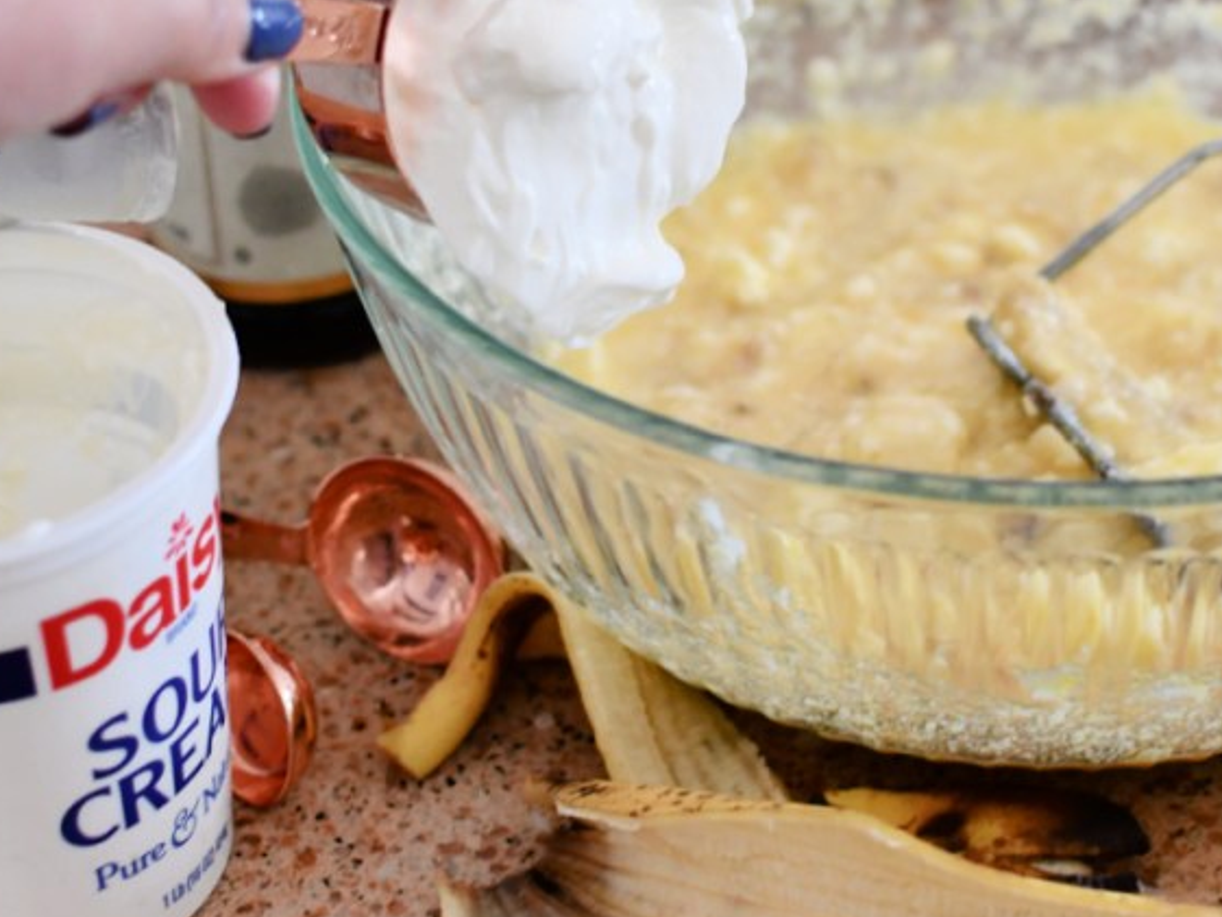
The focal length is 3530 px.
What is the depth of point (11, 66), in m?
0.541
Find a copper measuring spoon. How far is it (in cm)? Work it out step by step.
Pixel: (386, 552)
Edges: (225, 512), (493, 582)
Apparent size = √((493 − 225)² + (582 − 512)²) = 277 px
Real size ≈ 5.7 cm
Distance = focal length × real size ÷ apparent size = 3530 × 5.7 ÷ 277 = 72.6 cm
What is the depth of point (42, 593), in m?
0.605
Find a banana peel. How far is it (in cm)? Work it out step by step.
Pixel: (606, 693)
Edges: (451, 663), (776, 778)
Apparent size = √((776 − 451)² + (778 − 663)²) = 345 px
Real size ≈ 6.8 cm
Distance = focal length × real size ÷ apparent size = 3530 × 6.8 ÷ 345 = 69.6 cm
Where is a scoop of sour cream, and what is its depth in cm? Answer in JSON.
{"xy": [565, 105], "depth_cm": 63.7}
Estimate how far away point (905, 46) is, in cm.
88.7
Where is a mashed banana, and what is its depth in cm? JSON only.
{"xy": [1111, 336], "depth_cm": 78.4}
